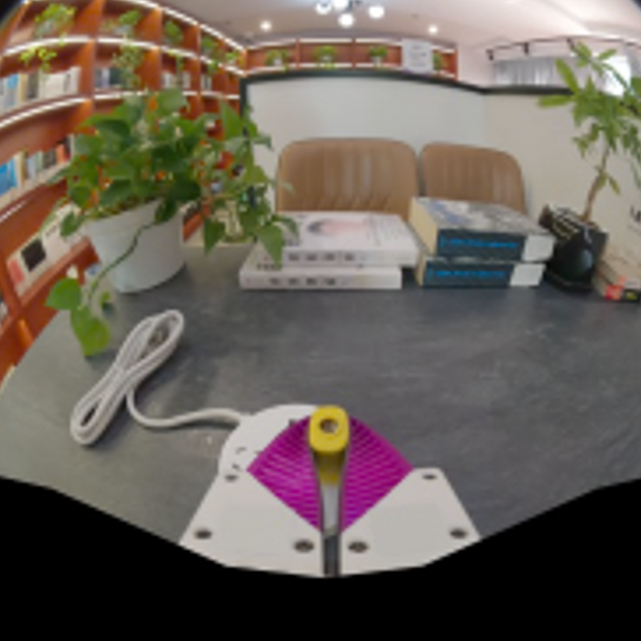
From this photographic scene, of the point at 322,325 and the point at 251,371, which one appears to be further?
the point at 322,325

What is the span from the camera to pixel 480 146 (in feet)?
3.906

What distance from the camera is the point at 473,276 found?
1.258 ft

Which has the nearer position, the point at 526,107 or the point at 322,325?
the point at 322,325

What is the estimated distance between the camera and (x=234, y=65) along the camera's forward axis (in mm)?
3039

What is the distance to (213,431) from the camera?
23.7 cm

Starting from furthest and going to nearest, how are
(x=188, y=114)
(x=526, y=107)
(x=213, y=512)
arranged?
1. (x=188, y=114)
2. (x=526, y=107)
3. (x=213, y=512)

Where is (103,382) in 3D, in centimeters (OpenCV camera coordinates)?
(-21.2, 6.5, 24.2)

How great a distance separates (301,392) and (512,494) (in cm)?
20.4

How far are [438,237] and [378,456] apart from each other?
12.50 inches

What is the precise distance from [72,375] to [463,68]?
205.20 inches

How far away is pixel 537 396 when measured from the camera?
23.9 centimetres

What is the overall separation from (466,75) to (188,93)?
12.627 feet

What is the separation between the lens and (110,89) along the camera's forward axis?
3.777 ft

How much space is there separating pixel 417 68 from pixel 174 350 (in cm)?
156.5

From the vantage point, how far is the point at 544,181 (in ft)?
2.631

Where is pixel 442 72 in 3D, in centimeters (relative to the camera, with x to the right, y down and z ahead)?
(185.7, -373.3, 323.0)

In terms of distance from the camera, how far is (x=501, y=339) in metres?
0.307

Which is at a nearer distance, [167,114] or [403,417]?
[403,417]

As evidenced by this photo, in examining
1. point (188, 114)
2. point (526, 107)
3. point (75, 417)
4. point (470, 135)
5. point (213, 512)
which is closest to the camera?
point (213, 512)

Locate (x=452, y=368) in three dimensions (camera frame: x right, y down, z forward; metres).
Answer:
(0.130, 0.049, 0.283)

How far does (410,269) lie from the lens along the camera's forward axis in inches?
17.17

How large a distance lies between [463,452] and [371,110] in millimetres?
1422
